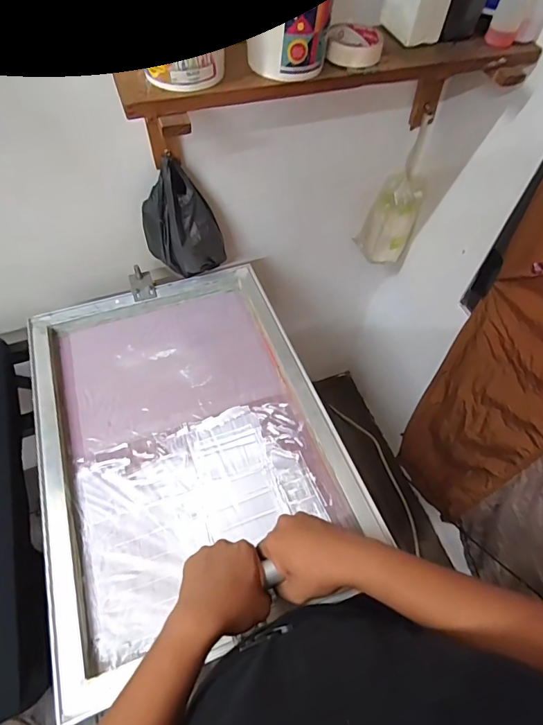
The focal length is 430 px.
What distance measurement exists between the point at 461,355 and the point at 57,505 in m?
0.907

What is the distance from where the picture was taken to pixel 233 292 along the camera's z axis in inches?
35.94

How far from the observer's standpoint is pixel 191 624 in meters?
0.404

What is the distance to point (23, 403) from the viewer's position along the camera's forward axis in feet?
2.695

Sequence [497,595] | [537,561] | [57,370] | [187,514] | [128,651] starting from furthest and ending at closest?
[537,561]
[57,370]
[187,514]
[128,651]
[497,595]

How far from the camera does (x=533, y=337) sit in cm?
81.7

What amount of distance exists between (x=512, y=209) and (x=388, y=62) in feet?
1.207

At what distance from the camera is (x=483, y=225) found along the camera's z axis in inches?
34.89

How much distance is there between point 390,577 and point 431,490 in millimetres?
937

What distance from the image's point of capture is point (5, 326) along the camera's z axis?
103.3 centimetres

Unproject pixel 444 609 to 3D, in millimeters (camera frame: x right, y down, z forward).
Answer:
(161, 229, 395)

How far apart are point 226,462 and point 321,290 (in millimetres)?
816

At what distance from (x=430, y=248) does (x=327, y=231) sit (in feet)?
0.981

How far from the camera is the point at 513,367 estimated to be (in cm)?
88.0

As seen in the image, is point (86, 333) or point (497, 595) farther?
point (86, 333)

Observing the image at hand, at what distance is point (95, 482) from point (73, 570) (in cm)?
13.4

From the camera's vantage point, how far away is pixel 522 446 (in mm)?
888

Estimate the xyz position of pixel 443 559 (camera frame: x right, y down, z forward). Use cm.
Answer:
(57.3, 65.6, 141.8)

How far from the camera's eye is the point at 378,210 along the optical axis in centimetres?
109.0

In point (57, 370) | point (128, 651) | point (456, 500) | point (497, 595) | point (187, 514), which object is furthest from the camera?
point (456, 500)

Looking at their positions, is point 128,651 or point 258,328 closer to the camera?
point 128,651

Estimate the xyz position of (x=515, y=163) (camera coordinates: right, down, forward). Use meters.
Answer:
(0.441, -0.358, 0.769)
